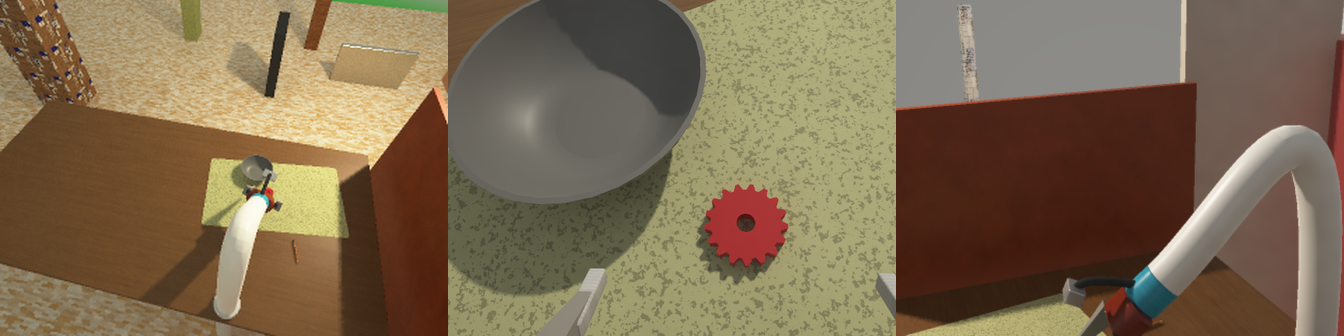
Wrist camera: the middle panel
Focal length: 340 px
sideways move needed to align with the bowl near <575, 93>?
105 mm to the left
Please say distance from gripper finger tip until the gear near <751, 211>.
about 56 mm
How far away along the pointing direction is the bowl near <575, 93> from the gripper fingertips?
about 125 mm
